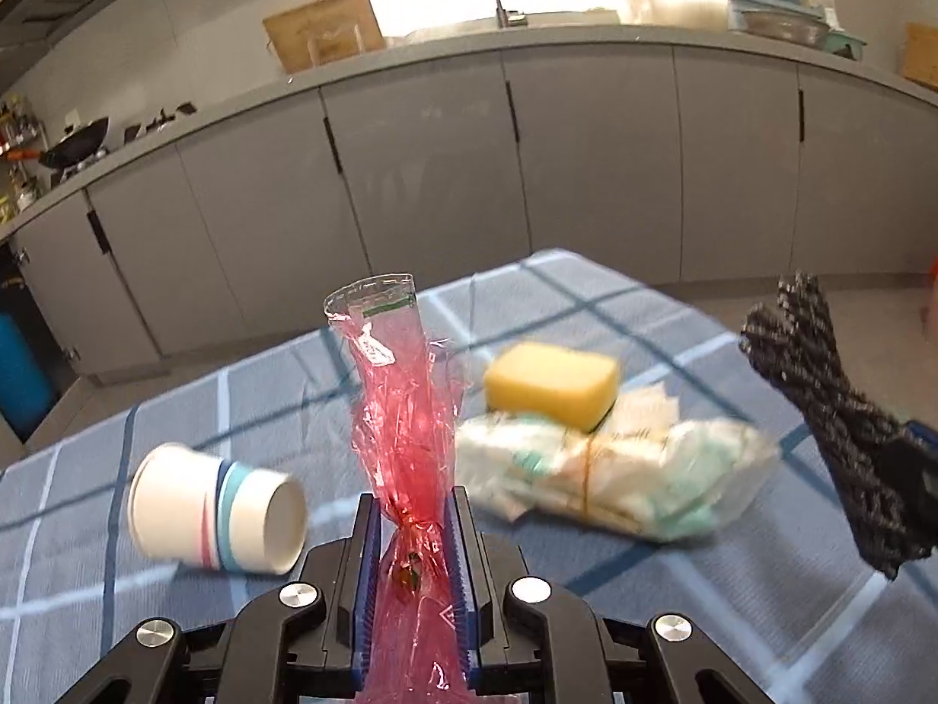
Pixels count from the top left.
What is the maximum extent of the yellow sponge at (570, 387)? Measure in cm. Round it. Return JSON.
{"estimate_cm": 7}
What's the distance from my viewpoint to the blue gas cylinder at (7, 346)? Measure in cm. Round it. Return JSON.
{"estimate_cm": 127}
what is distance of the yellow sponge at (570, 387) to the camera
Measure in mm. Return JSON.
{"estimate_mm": 233}
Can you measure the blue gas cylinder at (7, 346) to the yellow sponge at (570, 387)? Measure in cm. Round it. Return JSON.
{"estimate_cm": 188}
